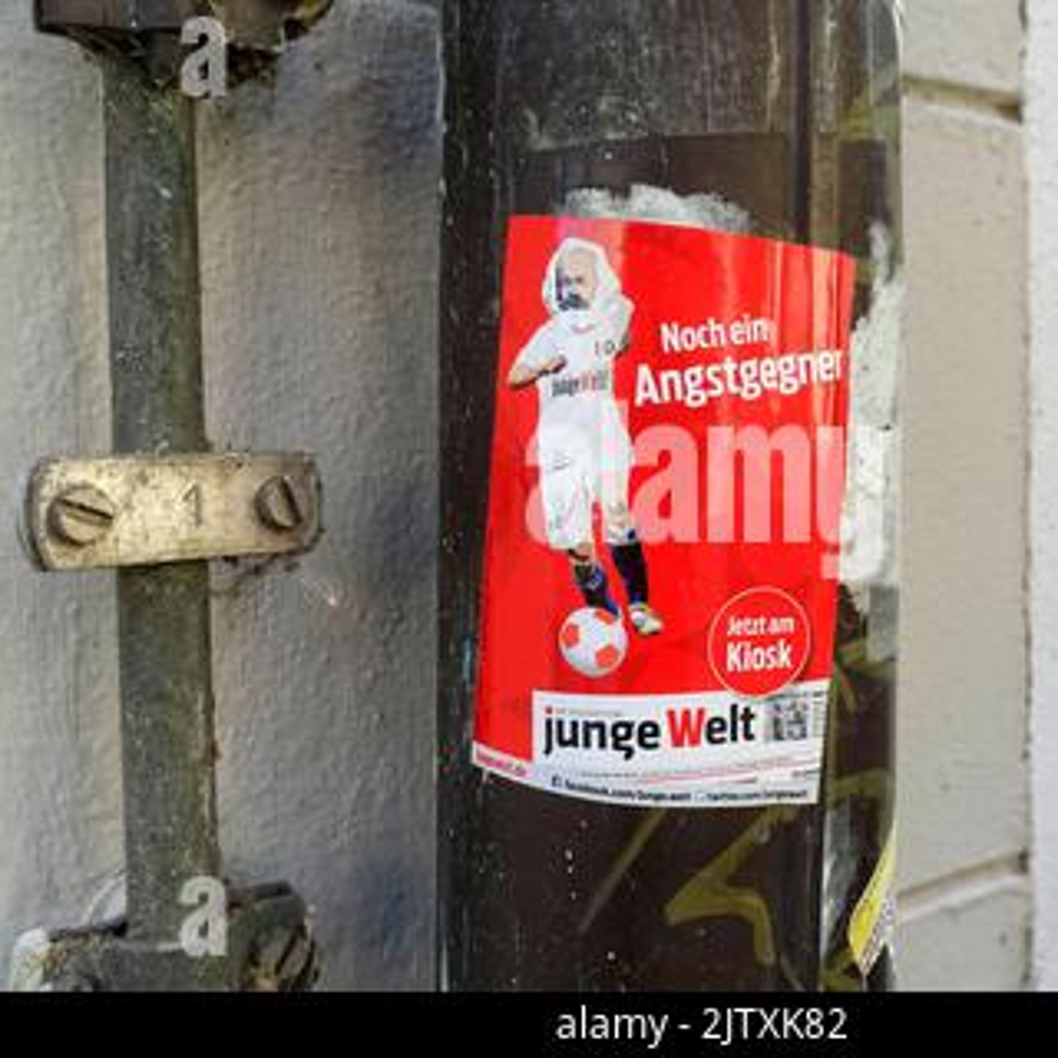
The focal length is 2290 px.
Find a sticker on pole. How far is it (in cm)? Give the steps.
Position in the image: (666, 517)
Edge pixels: (652, 801), (672, 226)
Size in the image = √((672 − 652)² + (801 − 226)²) = 575 px
Physical size ≈ 10.3 cm
Distance from the camera = focal length × physical size / size in the image = 2290 × 10.3 / 575 = 41.0 cm
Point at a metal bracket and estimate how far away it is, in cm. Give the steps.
Position in the image: (170, 510)
Edge pixels: (24, 517), (319, 500)
Size in the image = √((319 − 24)² + (517 − 500)²) = 295 px
Physical size ≈ 5.3 cm
Distance from the camera = focal length × physical size / size in the image = 2290 × 5.3 / 295 = 41.1 cm
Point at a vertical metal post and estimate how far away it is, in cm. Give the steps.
Position in the image: (160, 428)
Edge pixels: (153, 38), (173, 937)
Size in the image = √((173 − 153)² + (937 − 38)²) = 899 px
Physical size ≈ 16.4 cm
Distance from the camera = focal length × physical size / size in the image = 2290 × 16.4 / 899 = 41.8 cm
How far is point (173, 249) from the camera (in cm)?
41.5
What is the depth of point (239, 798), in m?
0.452
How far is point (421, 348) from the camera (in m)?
0.477
